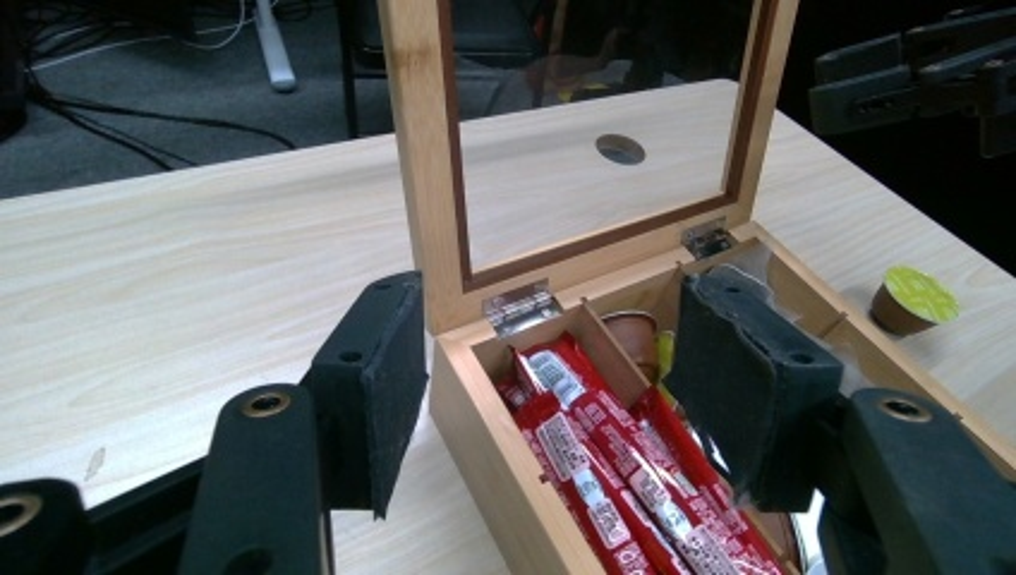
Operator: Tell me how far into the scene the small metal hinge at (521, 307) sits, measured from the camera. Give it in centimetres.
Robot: 26.1
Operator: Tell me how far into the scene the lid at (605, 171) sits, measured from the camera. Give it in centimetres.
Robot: 27.0
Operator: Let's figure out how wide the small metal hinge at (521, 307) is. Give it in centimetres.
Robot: 1.9
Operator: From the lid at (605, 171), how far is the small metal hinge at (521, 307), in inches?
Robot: 3.3
